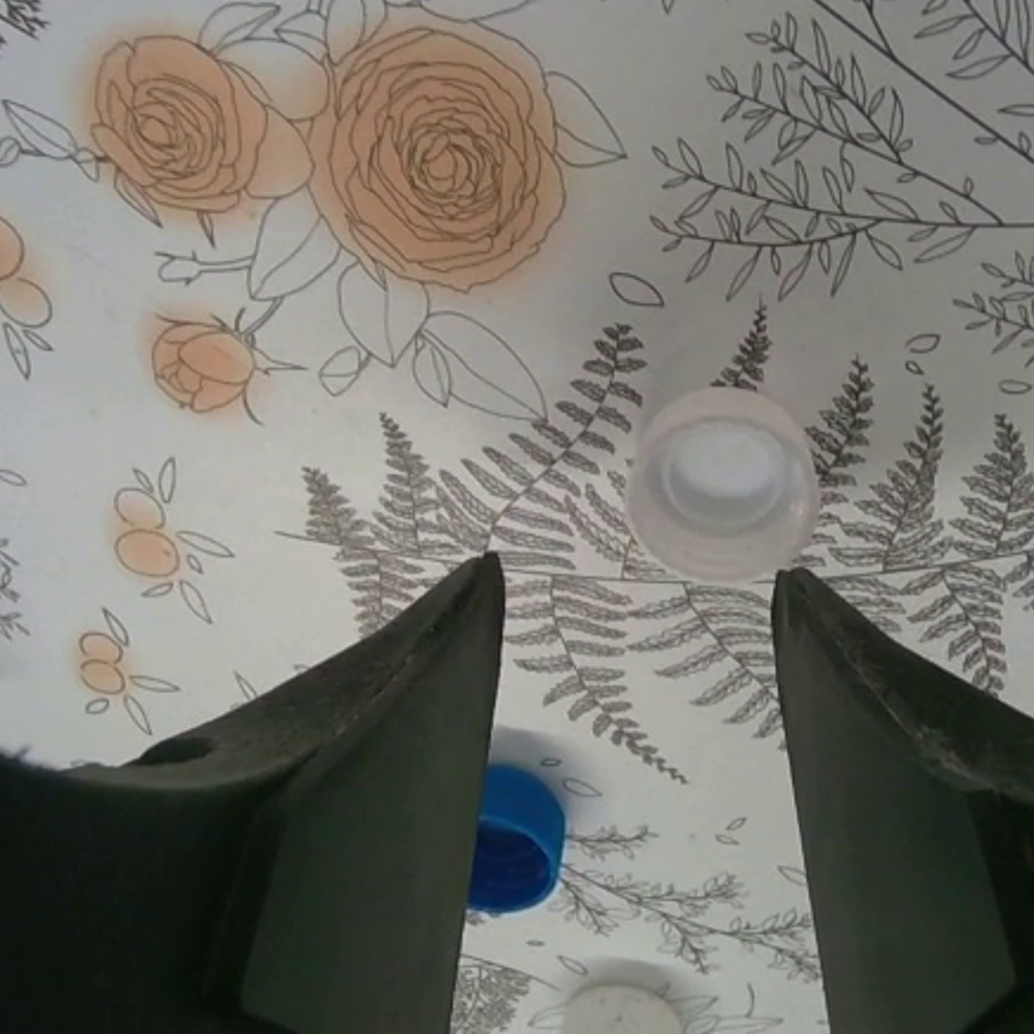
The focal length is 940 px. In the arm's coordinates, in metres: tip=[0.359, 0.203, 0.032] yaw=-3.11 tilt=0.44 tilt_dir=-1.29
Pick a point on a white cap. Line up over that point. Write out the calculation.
White cap: pixel (719, 482)
Spot straight below the gripper: (651, 520)
Gap right in the picture ≈ 0.011 m
Gap up in the picture ≈ 0.009 m
Picture right, in the arm's axes = (cos(yaw), sin(yaw)) = (cos(-3.11), sin(-3.11)) = (-1.000, -0.032)
Picture up, in the arm's axes = (-sin(yaw), cos(yaw)) = (0.032, -1.000)
Move = gap right × picture right + gap up × picture up = 0.011 × (-1.000, -0.032) + 0.009 × (0.032, -1.000) = (-0.011, -0.009) m
Target = tip + move = (0.359, 0.203) + (-0.011, -0.009) = (0.348, 0.194) m
Distance to move = √((-0.011)² + (-0.009)²) = 0.014 m
Already lined up (within 0.02 m)? 0.014 < 0.02, so yes
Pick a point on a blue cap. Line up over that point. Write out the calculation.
Blue cap: pixel (513, 833)
Spot straight below the gripper: (651, 520)
Gap right in the picture ≈ -0.029 m
Gap up in the picture ≈ -0.077 m
Picture right, in the arm's axes = (cos(yaw), sin(yaw)) = (cos(-3.11), sin(-3.11)) = (-1.000, -0.032)
Picture up, in the arm's axes = (-sin(yaw), cos(yaw)) = (0.032, -1.000)
Move = gap right × picture right + gap up × picture up = -0.029 × (-1.000, -0.032) + (-0.077) × (0.032, -1.000) = (0.027, 0.078) m
Target = tip + move = (0.359, 0.203) + (0.027, 0.078) = (0.386, 0.281) m
Distance to move = √(0.027² + 0.078²) = 0.083 m
Already lined up (within 0.02 m)? 0.083 ≥ 0.02, so no
